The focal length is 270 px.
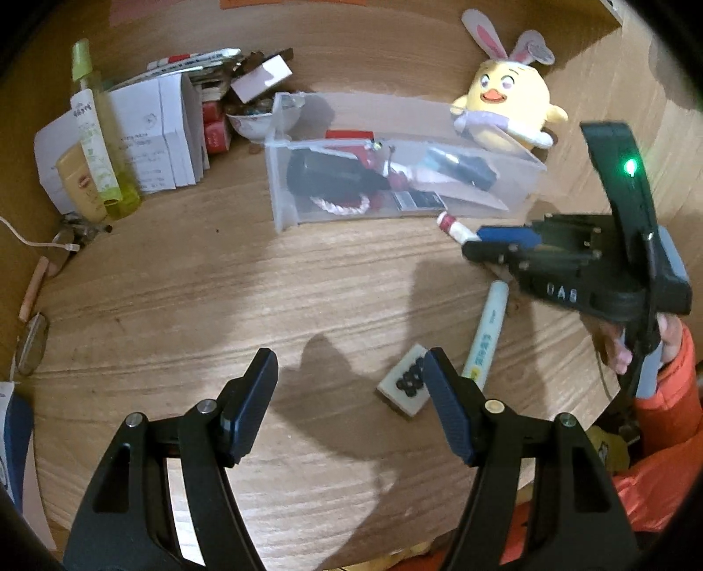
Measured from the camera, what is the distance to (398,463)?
0.12 meters

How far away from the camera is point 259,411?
0.08 m

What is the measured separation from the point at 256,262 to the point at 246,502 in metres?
0.16

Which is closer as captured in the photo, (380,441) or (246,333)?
(380,441)

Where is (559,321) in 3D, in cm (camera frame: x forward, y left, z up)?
(17.7, -17.6, -3.1)

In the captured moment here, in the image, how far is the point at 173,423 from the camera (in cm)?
6.4

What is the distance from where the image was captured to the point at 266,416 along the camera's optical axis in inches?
4.98

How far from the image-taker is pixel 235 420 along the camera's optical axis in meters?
0.07

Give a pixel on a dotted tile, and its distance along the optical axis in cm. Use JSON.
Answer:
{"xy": [407, 380], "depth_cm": 12.9}

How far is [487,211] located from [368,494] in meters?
0.26

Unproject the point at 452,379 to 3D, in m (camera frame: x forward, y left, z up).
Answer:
(0.086, -0.035, -0.033)

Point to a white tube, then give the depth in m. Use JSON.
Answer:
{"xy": [486, 334], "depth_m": 0.150}

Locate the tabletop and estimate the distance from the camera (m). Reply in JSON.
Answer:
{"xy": [220, 286], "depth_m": 0.176}

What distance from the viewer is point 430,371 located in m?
0.10

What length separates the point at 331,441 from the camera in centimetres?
12.2

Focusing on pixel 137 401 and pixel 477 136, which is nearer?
pixel 137 401

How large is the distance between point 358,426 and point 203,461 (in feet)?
0.31

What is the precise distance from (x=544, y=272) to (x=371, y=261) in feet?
0.40

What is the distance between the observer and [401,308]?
0.18 meters
